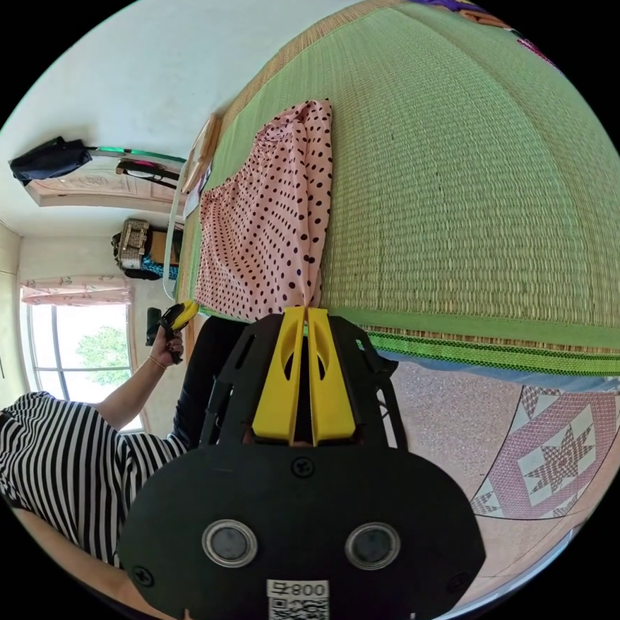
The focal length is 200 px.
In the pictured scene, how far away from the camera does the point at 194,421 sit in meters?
0.377

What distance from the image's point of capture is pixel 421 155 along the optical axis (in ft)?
0.447

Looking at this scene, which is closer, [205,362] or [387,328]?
[387,328]

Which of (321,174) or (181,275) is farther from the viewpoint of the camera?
(181,275)

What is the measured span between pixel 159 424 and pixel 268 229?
3654mm

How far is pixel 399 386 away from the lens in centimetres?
70.8

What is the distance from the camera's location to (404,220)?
0.509ft

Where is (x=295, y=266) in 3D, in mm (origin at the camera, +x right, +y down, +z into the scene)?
(-16, -47, 213)

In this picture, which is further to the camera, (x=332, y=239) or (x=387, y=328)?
(x=332, y=239)

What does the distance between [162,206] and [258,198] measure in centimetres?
211.6

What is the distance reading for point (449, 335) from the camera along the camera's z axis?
0.127m

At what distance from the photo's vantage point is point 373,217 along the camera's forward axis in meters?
0.176

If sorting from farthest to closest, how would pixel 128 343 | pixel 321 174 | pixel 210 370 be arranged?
pixel 128 343 > pixel 210 370 > pixel 321 174

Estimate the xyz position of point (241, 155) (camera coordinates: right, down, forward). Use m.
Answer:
(-0.188, -0.432, 0.434)

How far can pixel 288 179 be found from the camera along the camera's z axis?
0.810ft

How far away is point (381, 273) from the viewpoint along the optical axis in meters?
0.170

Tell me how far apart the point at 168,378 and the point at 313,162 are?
3.343m

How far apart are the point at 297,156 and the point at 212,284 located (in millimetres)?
312

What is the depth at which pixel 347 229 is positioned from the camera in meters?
0.199

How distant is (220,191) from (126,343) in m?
2.991

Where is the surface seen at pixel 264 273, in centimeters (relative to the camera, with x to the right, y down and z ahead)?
(-6.2, -5.0, 26.4)

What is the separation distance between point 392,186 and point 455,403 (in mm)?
723

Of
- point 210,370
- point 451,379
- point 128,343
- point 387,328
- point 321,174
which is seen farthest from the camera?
point 128,343
